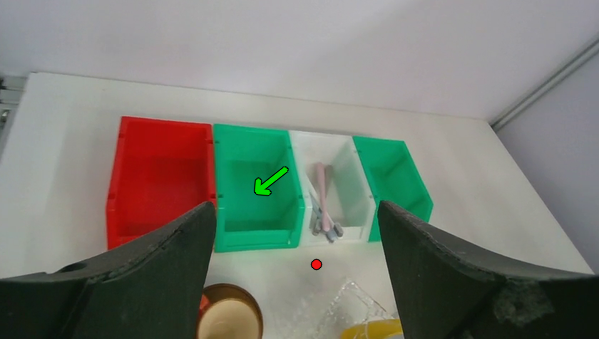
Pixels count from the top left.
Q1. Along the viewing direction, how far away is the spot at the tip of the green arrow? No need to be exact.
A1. I'd say 506 millimeters.

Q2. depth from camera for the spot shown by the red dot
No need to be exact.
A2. 472 millimeters.

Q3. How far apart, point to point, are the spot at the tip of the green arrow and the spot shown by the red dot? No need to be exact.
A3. Looks like 150 millimeters.

